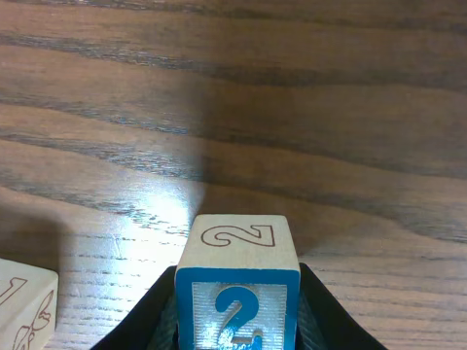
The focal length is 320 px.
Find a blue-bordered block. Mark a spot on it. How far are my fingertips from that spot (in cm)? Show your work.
Where the fingertips would meet: pixel (230, 289), depth ~ 9.5 cm
Blue-bordered block: pixel (237, 271), depth ~ 7.3 cm
Ahead = object depth - fingertip depth = 7.3 - 9.5 = -2.2 cm
Right of the fingertips ~ 0.2 cm
Down from the fingertips ~ -1.2 cm
Straight-line distance = sqrt(ahead**2 + right**2 + down**2) = sqrt((-2.2)**2 + 0.2**2 + (-1.2)**2) = 2.5 cm
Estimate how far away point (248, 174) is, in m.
0.099
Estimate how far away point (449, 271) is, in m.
0.104
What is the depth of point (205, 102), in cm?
9.3
